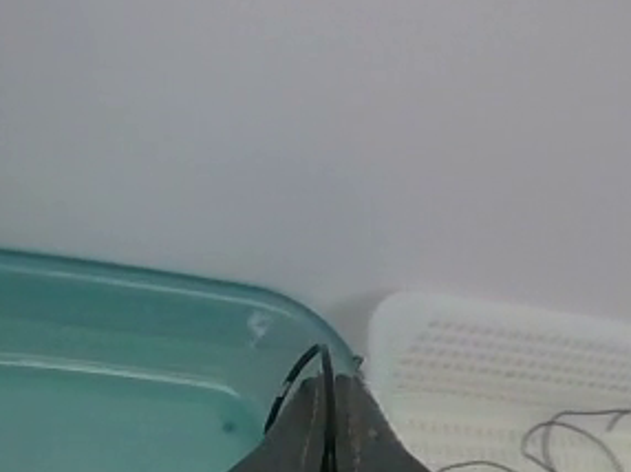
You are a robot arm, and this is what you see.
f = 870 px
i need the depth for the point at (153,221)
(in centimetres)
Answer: 45.6 centimetres
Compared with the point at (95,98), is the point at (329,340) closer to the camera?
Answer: nope
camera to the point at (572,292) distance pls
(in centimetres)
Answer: 55.0 centimetres
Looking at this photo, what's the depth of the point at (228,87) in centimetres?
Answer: 35.9 centimetres
